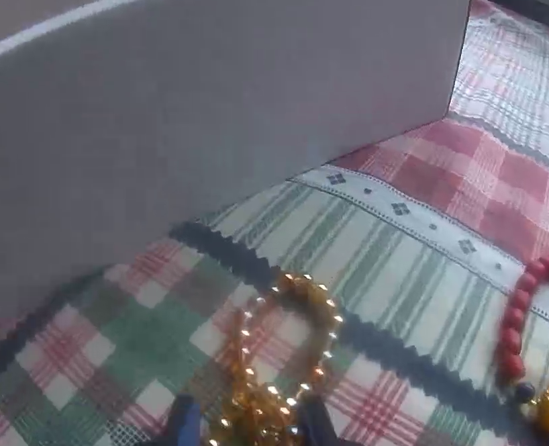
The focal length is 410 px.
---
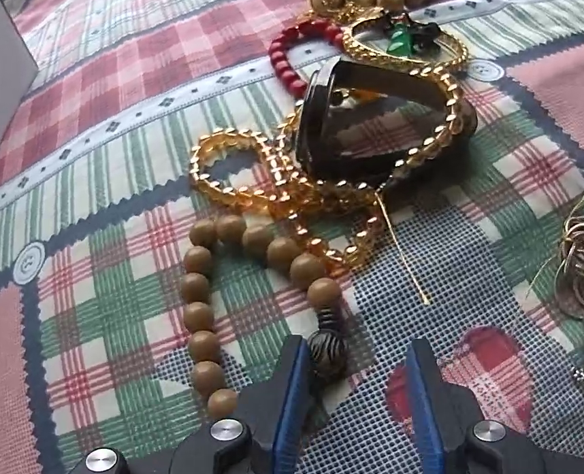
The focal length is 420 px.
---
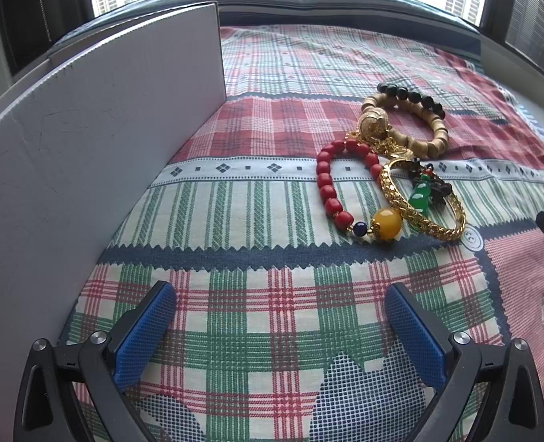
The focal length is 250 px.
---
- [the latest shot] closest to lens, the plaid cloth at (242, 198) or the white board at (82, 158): the white board
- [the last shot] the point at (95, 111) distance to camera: 3 inches
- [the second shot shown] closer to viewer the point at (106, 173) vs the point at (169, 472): the point at (169, 472)
